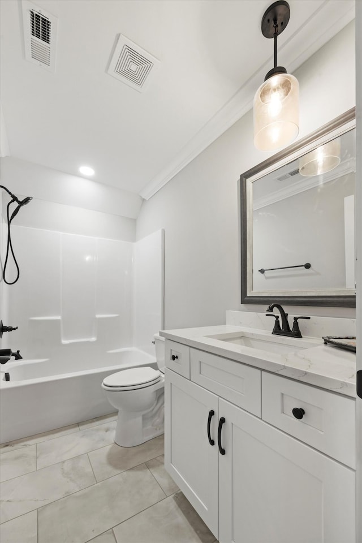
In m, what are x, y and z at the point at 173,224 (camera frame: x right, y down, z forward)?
(-0.07, -0.47, 2.55)

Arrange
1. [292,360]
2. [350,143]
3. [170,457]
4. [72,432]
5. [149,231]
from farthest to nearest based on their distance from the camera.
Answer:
[149,231]
[72,432]
[170,457]
[350,143]
[292,360]

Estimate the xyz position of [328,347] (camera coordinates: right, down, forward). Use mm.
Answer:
(607, 310, 1033)

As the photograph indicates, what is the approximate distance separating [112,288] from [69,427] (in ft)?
5.22

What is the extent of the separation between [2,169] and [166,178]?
5.31ft

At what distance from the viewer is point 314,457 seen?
2.28 ft

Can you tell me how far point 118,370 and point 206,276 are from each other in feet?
4.21

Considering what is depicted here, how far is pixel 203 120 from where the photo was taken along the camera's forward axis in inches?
76.7

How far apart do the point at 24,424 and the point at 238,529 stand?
1.82 meters

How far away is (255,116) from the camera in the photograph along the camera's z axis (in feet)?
4.40

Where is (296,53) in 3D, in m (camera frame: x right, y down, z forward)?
(0.63, -1.20, 1.38)

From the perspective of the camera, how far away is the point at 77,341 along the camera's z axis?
9.71 feet

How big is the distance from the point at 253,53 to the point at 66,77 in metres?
1.13

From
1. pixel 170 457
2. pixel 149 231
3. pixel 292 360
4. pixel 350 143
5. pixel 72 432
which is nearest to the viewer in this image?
pixel 292 360

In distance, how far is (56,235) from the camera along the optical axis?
292 centimetres

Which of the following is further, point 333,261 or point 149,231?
point 149,231

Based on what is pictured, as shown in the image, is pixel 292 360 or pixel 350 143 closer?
pixel 292 360

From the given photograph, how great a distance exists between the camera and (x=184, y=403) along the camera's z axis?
1.27 m

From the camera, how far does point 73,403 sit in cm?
221

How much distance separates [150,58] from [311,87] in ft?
2.99

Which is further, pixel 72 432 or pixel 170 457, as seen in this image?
pixel 72 432

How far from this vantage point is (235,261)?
1794 millimetres

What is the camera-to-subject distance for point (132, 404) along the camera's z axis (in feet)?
6.18
